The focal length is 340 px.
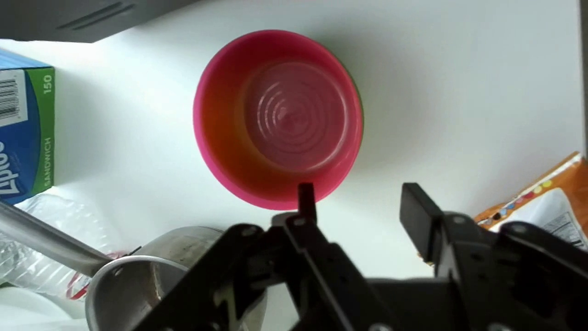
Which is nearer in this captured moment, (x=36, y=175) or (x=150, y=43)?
(x=150, y=43)

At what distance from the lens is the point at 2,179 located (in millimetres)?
296

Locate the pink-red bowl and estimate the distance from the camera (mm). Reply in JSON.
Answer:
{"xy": [294, 119], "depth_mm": 275}

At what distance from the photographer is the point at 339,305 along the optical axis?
0.076 meters

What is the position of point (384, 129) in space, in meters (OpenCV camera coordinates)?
(0.069, -0.029, 0.263)

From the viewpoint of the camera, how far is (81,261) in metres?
0.274

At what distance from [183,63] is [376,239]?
22.4 centimetres

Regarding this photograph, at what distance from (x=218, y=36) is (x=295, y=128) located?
97 mm

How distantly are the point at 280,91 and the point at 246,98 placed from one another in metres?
0.029

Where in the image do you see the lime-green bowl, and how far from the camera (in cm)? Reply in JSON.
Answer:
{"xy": [358, 116], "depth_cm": 22.2}

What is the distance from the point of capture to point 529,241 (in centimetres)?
11.2

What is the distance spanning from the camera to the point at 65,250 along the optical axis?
0.884 feet

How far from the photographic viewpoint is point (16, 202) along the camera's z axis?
0.319m

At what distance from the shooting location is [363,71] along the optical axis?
10.03 inches

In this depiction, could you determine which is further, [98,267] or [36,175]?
[36,175]

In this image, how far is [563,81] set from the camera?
22.6 centimetres

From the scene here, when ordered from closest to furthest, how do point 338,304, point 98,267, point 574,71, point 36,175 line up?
1. point 338,304
2. point 574,71
3. point 98,267
4. point 36,175

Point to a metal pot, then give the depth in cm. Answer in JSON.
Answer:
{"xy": [124, 294], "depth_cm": 32.6}

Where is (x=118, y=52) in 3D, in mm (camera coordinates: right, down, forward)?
(-156, -101, 296)

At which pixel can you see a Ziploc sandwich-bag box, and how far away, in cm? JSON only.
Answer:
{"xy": [27, 133], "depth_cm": 30.6}

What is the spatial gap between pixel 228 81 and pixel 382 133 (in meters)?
0.126
